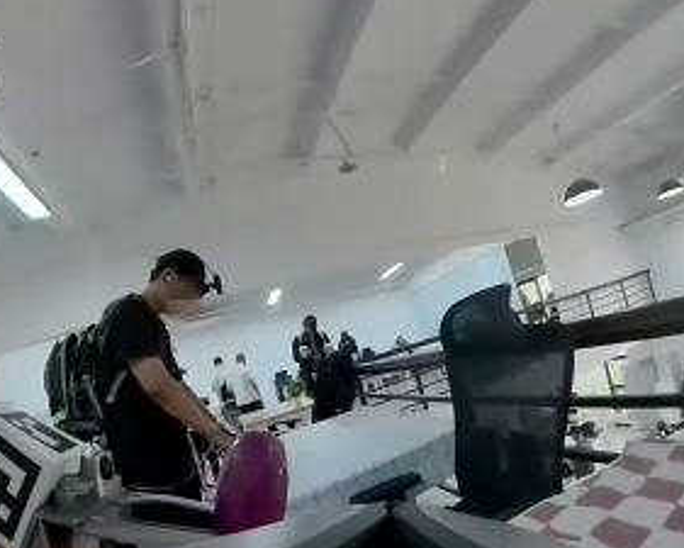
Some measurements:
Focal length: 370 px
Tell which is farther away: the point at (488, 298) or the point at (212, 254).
the point at (212, 254)

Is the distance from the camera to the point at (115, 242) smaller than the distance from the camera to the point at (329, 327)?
yes

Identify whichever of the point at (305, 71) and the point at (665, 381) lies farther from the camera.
the point at (665, 381)

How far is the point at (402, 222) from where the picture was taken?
4.71 meters

